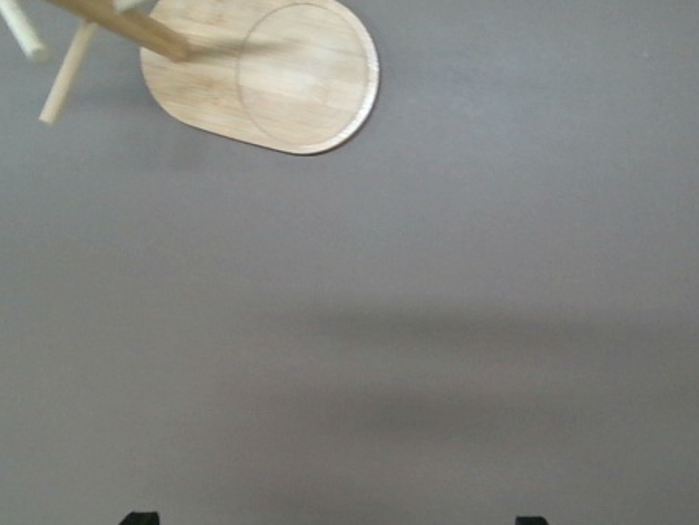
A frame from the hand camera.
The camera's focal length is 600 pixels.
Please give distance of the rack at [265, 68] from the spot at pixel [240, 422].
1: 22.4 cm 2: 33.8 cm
2
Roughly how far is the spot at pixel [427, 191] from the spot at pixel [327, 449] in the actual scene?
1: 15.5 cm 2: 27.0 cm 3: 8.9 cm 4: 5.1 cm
2
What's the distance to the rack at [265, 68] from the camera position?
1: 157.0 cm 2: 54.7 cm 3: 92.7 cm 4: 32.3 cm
2
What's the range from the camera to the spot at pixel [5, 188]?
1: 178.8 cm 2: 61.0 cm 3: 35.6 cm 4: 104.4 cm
2
